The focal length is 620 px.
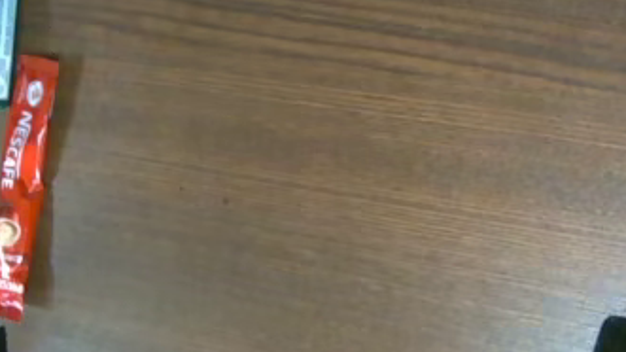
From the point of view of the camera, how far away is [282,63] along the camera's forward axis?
328mm

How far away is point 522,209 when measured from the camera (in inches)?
12.33

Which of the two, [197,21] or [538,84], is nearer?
[538,84]

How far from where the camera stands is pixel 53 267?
36.9 centimetres

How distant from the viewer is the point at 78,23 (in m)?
0.35

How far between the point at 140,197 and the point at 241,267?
71 millimetres

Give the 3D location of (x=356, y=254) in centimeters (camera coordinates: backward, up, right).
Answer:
(-33.3, -4.1, 2.3)

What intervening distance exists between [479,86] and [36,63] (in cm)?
25.2

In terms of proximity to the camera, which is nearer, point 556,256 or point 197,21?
point 556,256

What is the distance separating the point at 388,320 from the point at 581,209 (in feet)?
0.37

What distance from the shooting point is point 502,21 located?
0.30m

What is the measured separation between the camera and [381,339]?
13.22 inches

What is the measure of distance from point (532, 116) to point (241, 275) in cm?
17.6

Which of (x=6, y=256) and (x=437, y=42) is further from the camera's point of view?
(x=6, y=256)

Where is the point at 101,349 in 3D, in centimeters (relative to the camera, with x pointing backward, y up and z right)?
(-37.0, -10.2, -12.6)

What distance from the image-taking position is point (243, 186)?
1.117 ft

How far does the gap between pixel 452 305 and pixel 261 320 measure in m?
0.10

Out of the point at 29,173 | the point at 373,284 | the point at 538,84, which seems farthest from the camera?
the point at 29,173

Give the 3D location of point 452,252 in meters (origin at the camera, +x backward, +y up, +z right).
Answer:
(-0.323, -0.039, 0.072)

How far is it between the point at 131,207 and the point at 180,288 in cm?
5.5

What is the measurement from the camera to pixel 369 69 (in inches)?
12.56

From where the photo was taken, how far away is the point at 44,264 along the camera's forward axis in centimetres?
37.0

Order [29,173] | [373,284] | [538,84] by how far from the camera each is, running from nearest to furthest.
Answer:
1. [538,84]
2. [373,284]
3. [29,173]
